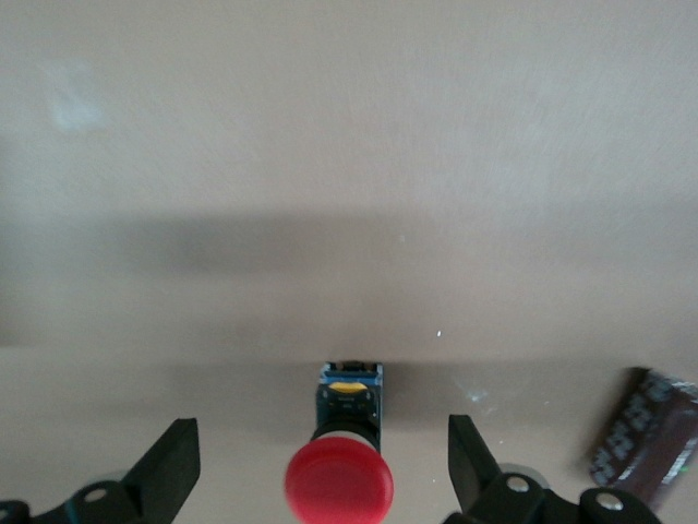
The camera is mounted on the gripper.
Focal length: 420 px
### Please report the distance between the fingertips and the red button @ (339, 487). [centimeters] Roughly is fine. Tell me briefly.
approx 3 centimeters

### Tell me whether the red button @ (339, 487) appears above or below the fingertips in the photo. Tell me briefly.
The red button @ (339, 487) appears below the fingertips in the photo.

